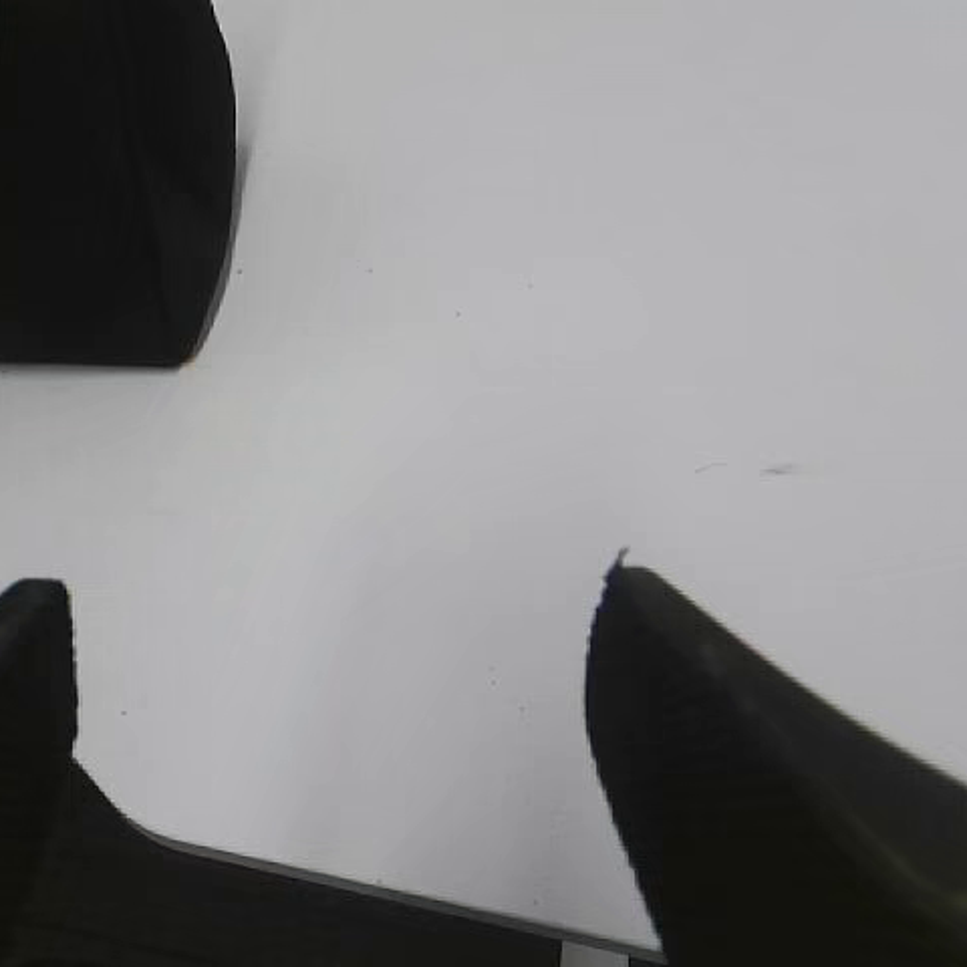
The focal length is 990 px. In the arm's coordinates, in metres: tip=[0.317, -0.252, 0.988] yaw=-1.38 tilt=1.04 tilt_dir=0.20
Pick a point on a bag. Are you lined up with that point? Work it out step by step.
Bag: at (81, 182)
Going straight down, the gripper lands at: (338, 952)
Gap right in the image ≈ -0.091 m
Gap up in the image ≈ 0.243 m
Image right, in the arm's axes = (cos(yaw), sin(yaw)) = (cos(-1.38), sin(-1.38)) = (0.190, -0.982)
Image up, in the arm's axes = (-sin(yaw), cos(yaw)) = (0.982, 0.190)
Move = gap right × image right + gap up × image up = -0.091 × (0.190, -0.982) + 0.243 × (0.982, 0.190) = (0.221, 0.136) m
Target = tip + move = (0.317, -0.252) + (0.221, 0.136) = (0.538, -0.116) m
Length of the move = √(0.221² + 0.136²) = 0.259 m
Lined up (within 0.02 m)? 0.259 ≥ 0.02, so no
